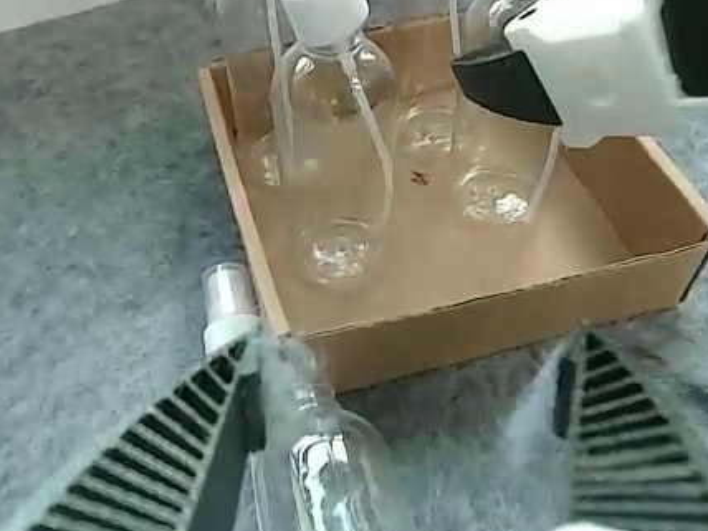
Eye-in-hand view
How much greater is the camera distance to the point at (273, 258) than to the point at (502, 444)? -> Roughly 4.9 cm farther from the camera.
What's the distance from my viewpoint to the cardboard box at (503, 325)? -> It's 25.4 cm away.
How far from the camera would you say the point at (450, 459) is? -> I'd say 24.5 cm.
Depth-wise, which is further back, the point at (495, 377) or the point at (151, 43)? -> The point at (151, 43) sits farther back.
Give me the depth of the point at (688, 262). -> Roughly 25.9 cm from the viewpoint.
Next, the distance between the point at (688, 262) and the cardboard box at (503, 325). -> Around 6.5 cm, point to point.
